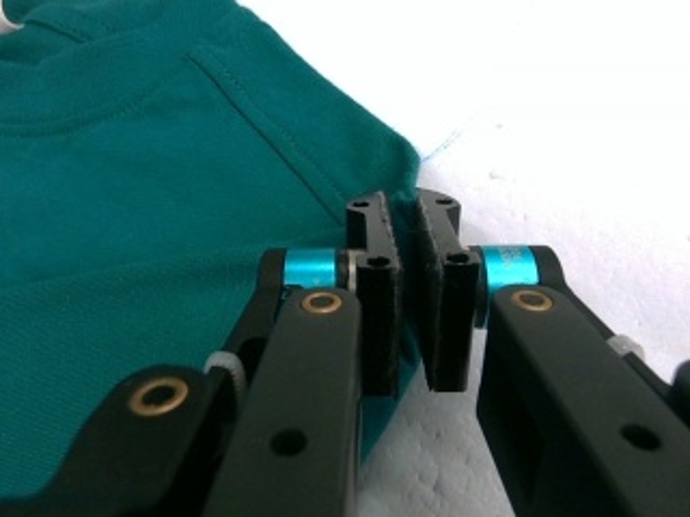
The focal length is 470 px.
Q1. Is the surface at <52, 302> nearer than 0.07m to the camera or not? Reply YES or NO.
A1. NO

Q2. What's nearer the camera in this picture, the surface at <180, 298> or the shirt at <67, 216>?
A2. The surface at <180, 298>.

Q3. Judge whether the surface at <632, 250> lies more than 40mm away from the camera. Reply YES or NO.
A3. YES

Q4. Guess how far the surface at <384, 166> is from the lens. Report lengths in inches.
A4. 5in.

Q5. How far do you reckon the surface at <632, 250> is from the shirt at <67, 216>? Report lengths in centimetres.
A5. Straight line: 14cm.

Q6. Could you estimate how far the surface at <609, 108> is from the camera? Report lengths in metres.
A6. The surface at <609, 108> sits about 0.12m away.

